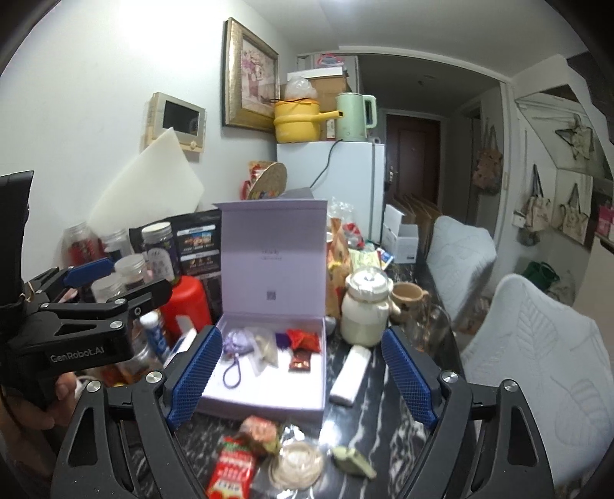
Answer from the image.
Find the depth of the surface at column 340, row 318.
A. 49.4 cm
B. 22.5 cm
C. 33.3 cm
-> A
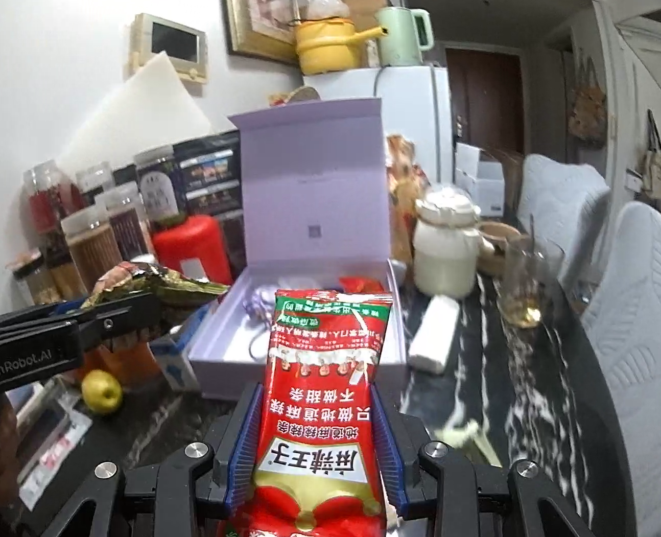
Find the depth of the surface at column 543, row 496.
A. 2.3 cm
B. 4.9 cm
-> B
